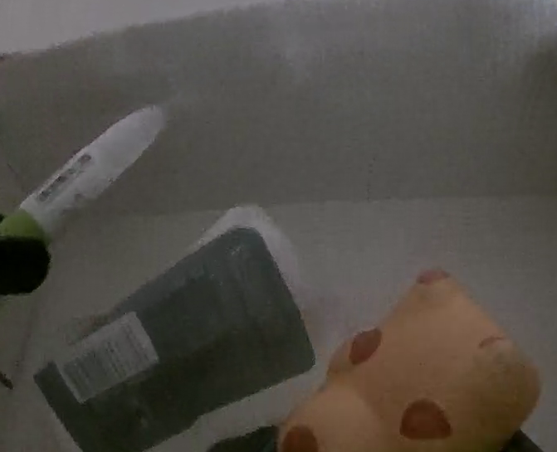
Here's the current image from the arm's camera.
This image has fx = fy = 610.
the spot at pixel (392, 127) depth (from camera) ... 25.8 cm.
deeper of the spot at pixel (304, 371) and the spot at pixel (17, 180) ... The spot at pixel (17, 180).
the spot at pixel (37, 441) → the spot at pixel (207, 392) length ... 10.7 cm.
depth to the spot at pixel (37, 441) ... 25.7 cm.
the spot at pixel (172, 181) depth ... 30.3 cm.
true distance the spot at pixel (304, 371) to the spot at pixel (94, 88) ... 15.2 cm.
estimated depth of the spot at pixel (94, 88) ... 26.2 cm.
